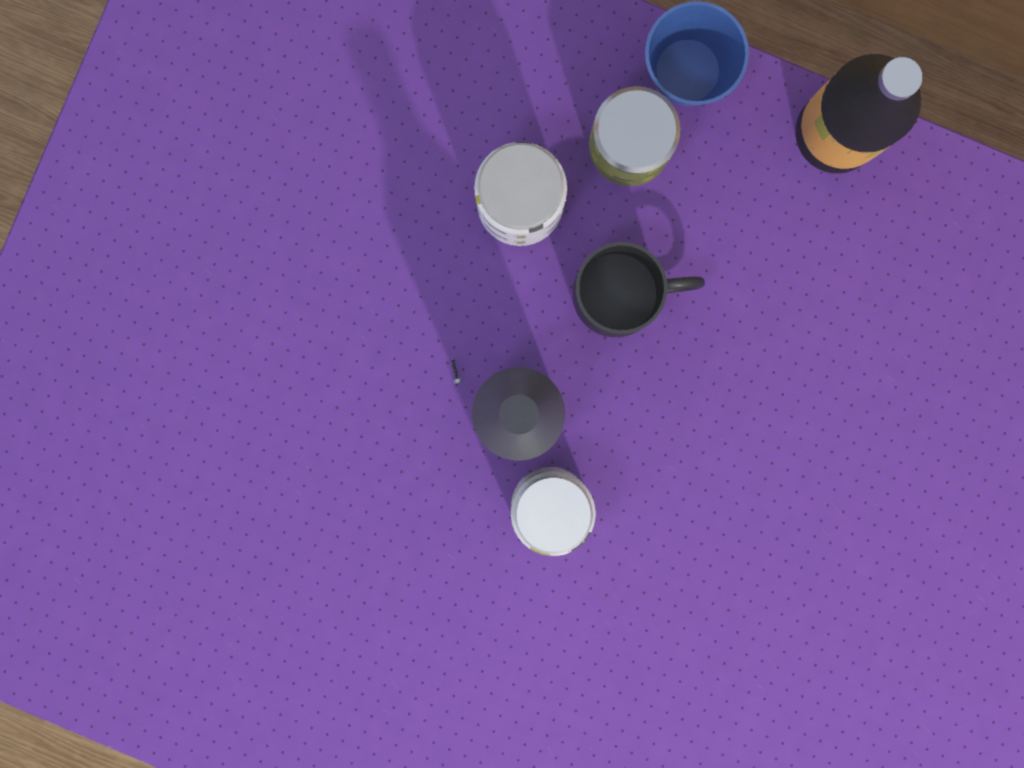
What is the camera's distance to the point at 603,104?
66.44 inches

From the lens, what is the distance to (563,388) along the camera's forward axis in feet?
5.88

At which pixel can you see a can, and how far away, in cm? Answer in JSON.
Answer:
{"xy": [634, 136], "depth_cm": 168.5}

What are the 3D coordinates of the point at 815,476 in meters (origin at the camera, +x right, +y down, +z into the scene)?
(0.275, 0.084, 1.792)

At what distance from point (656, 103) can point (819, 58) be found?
929 mm

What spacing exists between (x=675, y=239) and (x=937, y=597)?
401 mm

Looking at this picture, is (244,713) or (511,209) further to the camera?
(244,713)

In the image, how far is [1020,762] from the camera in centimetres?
178.9

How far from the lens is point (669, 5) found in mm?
2555

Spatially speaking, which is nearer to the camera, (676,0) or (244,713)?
(244,713)

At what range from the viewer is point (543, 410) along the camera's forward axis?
61.58 inches

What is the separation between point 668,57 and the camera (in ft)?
5.88

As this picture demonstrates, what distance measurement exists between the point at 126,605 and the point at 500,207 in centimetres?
50.7

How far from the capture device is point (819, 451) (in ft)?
5.88

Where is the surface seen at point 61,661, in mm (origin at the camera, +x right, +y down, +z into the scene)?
(-407, 251, 1790)

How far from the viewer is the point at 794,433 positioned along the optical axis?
1792mm

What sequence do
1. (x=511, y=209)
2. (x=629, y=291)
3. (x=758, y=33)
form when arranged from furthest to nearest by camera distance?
(x=758, y=33) > (x=629, y=291) > (x=511, y=209)

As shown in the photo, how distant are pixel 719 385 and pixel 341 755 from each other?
47.8 cm
